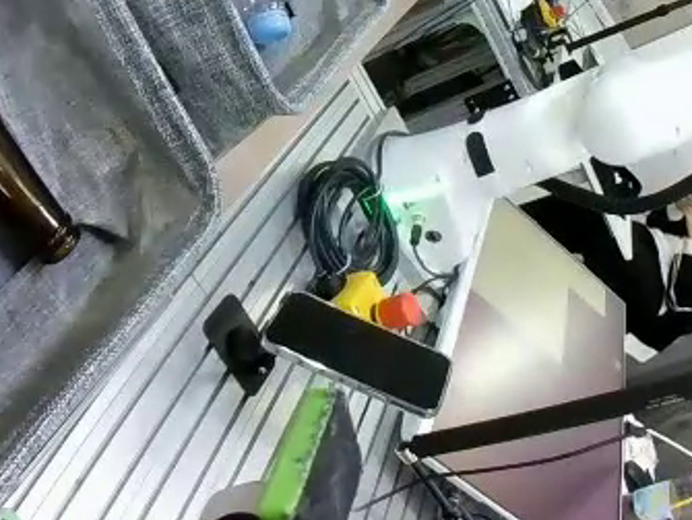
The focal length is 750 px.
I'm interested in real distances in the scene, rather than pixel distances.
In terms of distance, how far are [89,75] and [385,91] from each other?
6.748 feet

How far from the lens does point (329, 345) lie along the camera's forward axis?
0.642 m

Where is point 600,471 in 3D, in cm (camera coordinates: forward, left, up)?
(98.1, -34.8, -30.2)

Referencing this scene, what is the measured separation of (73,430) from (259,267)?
0.289 metres

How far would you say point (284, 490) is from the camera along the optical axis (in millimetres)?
112

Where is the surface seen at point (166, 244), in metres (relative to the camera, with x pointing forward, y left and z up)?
(0.381, 0.093, 0.007)

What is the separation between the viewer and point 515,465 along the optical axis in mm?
873

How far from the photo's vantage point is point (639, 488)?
4.097ft

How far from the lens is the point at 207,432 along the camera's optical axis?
2.069 ft

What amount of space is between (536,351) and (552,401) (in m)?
0.078

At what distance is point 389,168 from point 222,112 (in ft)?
1.881

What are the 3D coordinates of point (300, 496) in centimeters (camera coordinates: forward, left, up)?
(11.2, 0.7, -3.7)

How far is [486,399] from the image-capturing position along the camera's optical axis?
92.0 centimetres

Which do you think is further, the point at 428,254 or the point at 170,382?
the point at 428,254

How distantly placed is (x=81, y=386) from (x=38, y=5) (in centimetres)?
21.0

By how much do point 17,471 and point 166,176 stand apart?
196 mm

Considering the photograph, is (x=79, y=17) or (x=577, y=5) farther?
(x=577, y=5)

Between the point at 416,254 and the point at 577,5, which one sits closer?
the point at 416,254

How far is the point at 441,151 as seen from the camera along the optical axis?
3.120 ft

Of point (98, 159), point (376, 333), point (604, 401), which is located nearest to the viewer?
point (98, 159)

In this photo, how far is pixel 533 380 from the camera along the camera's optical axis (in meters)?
1.023

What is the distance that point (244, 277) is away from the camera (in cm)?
73.1

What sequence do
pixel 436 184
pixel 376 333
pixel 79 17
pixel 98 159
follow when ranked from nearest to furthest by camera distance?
pixel 79 17 → pixel 98 159 → pixel 376 333 → pixel 436 184
